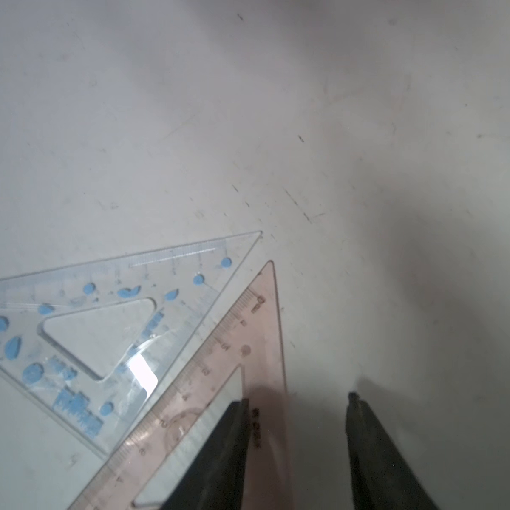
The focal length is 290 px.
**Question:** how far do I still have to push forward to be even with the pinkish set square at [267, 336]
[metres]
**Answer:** 0.017 m

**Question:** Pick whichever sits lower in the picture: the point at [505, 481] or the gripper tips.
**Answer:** the point at [505, 481]

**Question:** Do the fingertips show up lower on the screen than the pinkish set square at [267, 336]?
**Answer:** yes

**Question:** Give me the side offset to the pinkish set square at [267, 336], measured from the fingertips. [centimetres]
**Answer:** 1.1 cm to the left

